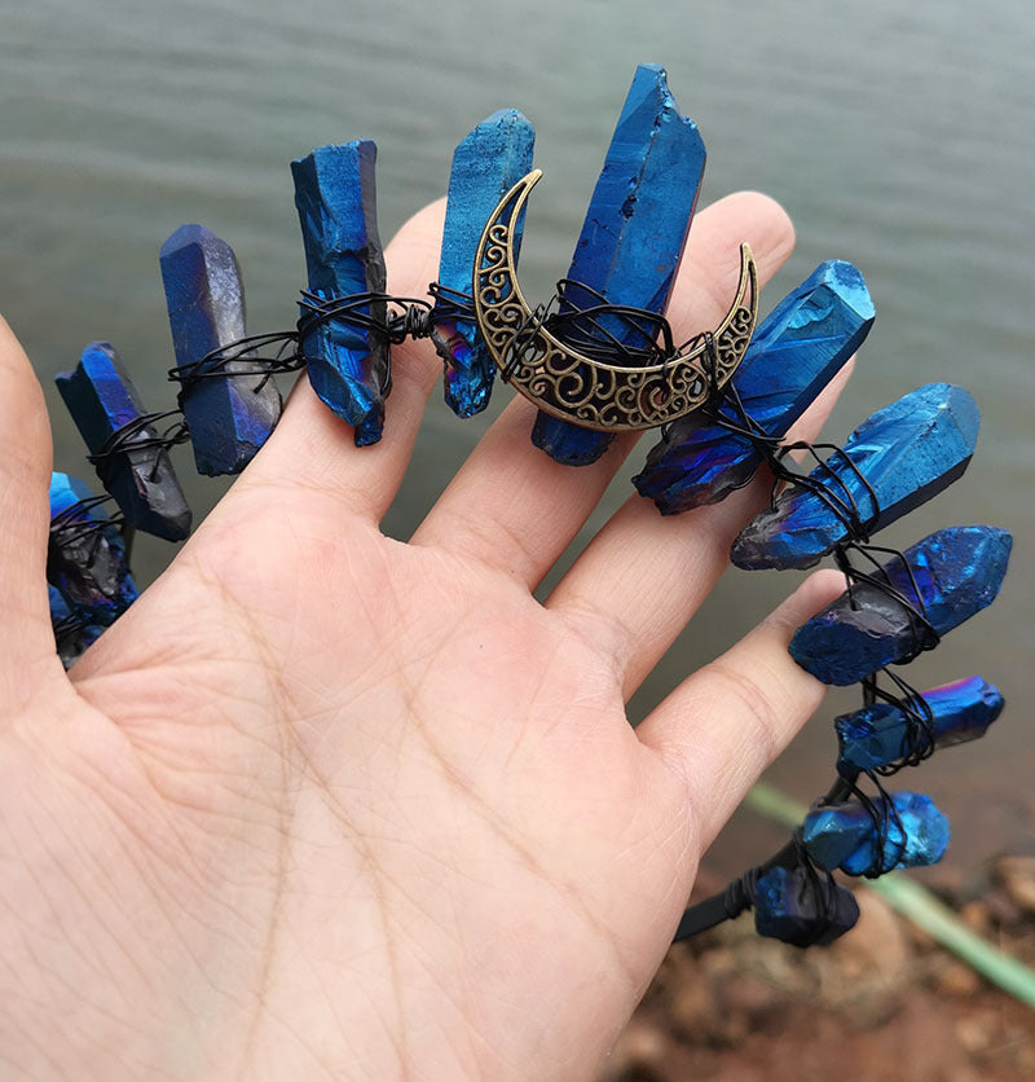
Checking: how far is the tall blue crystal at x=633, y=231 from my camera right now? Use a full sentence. Relative to the camera, the tall blue crystal at x=633, y=231 sits at a depth of 22.3 cm.
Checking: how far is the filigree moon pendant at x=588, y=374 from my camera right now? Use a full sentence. Relative to the camera, the filigree moon pendant at x=588, y=374 sits at a depth of 22.0 cm.
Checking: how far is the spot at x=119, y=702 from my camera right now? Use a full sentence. Relative to the camera, the spot at x=119, y=702 sits at a depth of 20.2 cm.
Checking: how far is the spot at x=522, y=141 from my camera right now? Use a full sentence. Relative to the camera, the spot at x=522, y=141 sits at a depth of 22.4 cm.
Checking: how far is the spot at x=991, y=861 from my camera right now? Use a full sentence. Relative to the camera, the spot at x=991, y=861 sits at a depth of 26.6 cm.
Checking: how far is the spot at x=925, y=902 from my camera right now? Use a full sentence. Relative to the camera, the spot at x=925, y=902 sits at a depth of 26.3 cm.
